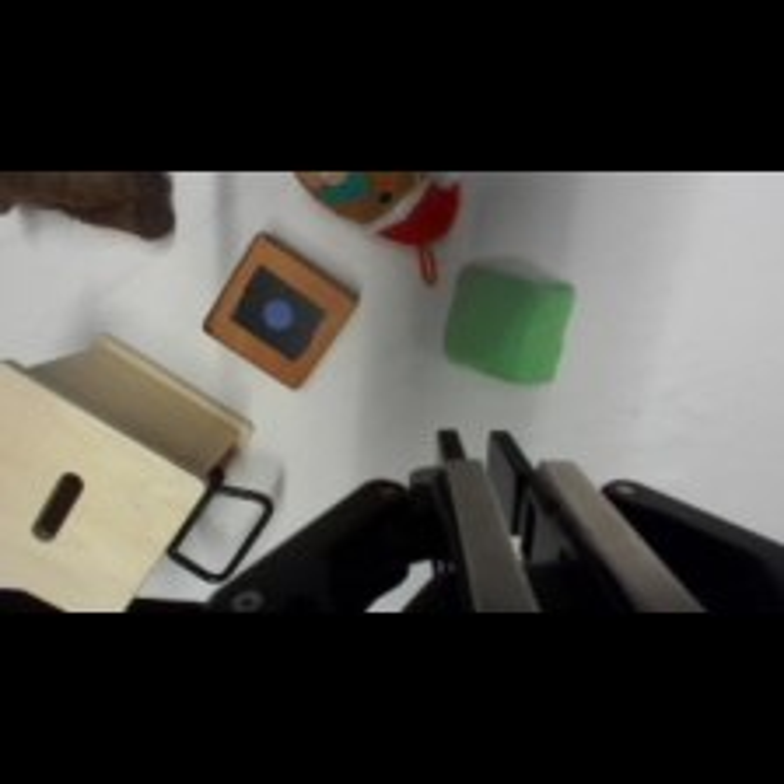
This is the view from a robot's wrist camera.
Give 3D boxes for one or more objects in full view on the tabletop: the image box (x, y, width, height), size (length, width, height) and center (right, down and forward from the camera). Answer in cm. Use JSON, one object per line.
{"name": "green block", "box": [444, 270, 134, 115], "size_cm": [9.6, 7.9, 4.8], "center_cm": [9.4, -5.3, 34.4]}

